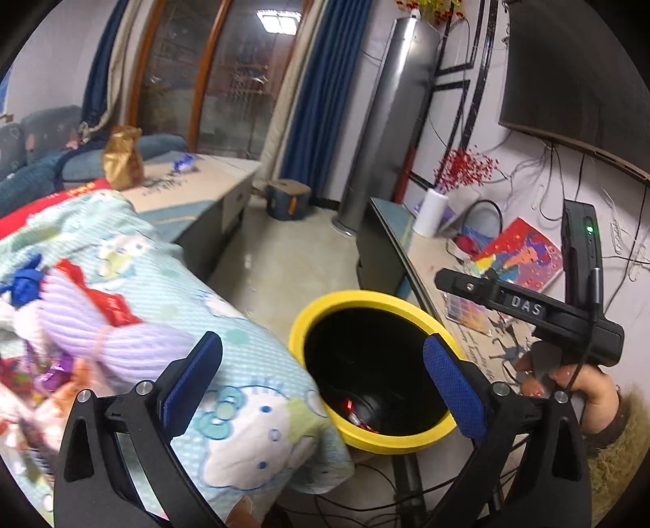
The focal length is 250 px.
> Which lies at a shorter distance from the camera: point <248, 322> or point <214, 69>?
Point <248, 322>.
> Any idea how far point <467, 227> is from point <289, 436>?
108.9 cm.
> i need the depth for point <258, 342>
22.2 cm.
